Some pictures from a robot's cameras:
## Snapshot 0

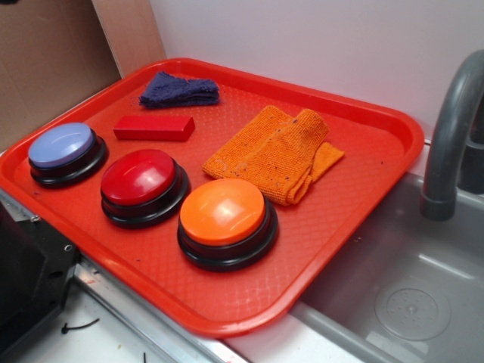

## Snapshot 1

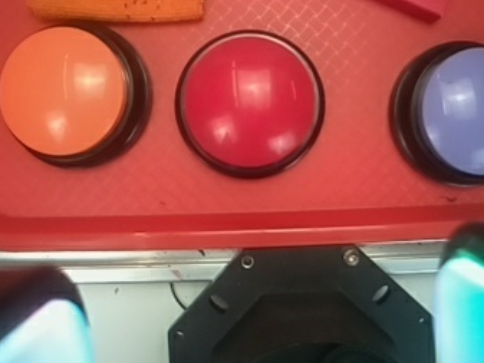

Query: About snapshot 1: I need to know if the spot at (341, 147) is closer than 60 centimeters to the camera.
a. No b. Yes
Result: b
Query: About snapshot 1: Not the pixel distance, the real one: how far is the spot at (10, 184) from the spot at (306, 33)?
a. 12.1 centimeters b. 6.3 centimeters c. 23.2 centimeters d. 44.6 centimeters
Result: c
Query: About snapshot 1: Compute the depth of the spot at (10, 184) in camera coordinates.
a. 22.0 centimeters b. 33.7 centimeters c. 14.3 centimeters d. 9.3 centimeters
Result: b
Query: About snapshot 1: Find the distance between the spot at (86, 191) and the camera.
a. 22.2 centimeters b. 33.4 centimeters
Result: b
